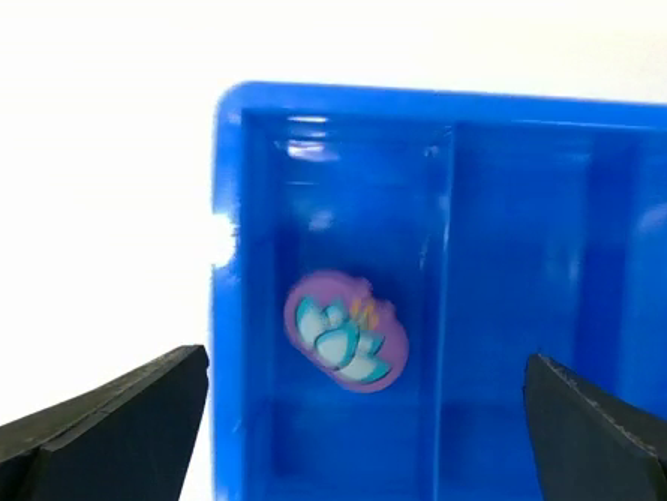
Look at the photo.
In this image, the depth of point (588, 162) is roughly 12 inches.
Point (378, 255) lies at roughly 12 inches from the camera.
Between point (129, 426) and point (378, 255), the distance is 9 inches.
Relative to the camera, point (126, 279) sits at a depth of 13 inches.
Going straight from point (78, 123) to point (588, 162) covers 11 inches.
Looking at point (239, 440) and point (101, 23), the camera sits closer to point (239, 440).
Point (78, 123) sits 13 inches from the camera.
